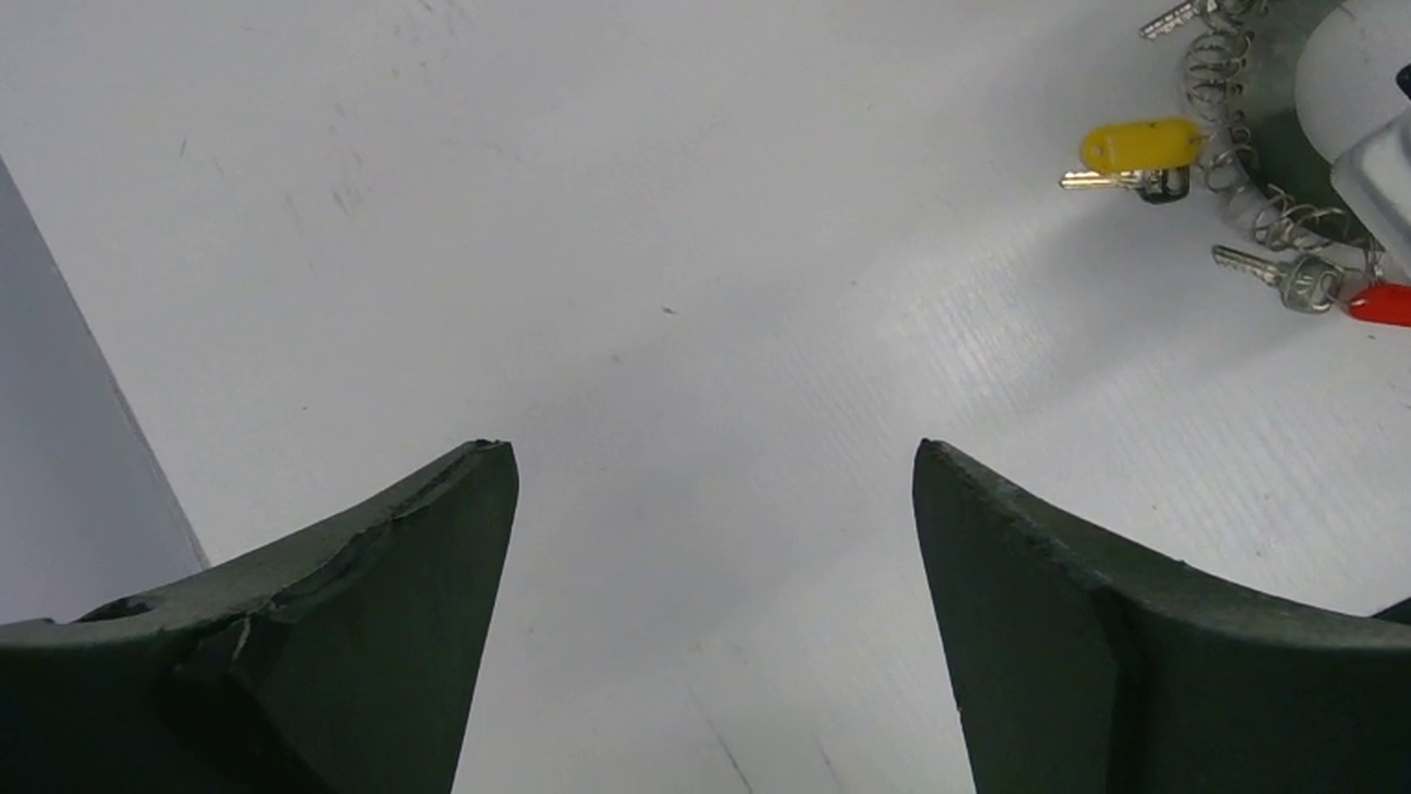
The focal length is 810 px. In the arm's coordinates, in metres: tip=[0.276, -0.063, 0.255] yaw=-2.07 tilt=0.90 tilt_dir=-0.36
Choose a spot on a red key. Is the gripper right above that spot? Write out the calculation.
Red key: at (1400, 305)
Going straight down, the gripper lands at: (803, 402)
Gap right in the image ≈ 0.250 m
Gap up in the image ≈ 0.044 m
Image right, in the arm's axes = (cos(yaw), sin(yaw)) = (cos(-2.07), sin(-2.07)) = (-0.479, -0.878)
Image up, in the arm's axes = (-sin(yaw), cos(yaw)) = (0.878, -0.479)
Move = gap right * image right + gap up * image up = 0.250 * (-0.479, -0.878) + 0.044 * (0.878, -0.479) = (-0.081, -0.241) m
Goal = tip + move = (0.276, -0.063) + (-0.081, -0.241) = (0.195, -0.304) m
Length of the move = sqrt((-0.081)^2 + (-0.241)^2) = 0.254 m
Lined up (within 0.02 m)? 0.254 >= 0.02, so no
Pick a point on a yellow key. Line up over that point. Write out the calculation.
Yellow key: at (1149, 146)
Going straight down, the gripper lands at: (803, 402)
Gap right in the image ≈ 0.153 m
Gap up in the image ≈ 0.115 m
Image right, in the arm's axes = (cos(yaw), sin(yaw)) = (cos(-2.07), sin(-2.07)) = (-0.479, -0.878)
Image up, in the arm's axes = (-sin(yaw), cos(yaw)) = (0.878, -0.479)
Move = gap right * image right + gap up * image up = 0.153 * (-0.479, -0.878) + 0.115 * (0.878, -0.479) = (0.028, -0.189) m
Goal = tip + move = (0.276, -0.063) + (0.028, -0.189) = (0.304, -0.252) m
Length of the move = sqrt(0.028^2 + (-0.189)^2) = 0.191 m
Lined up to begin with (within 0.02 m)? 0.191 >= 0.02, so no
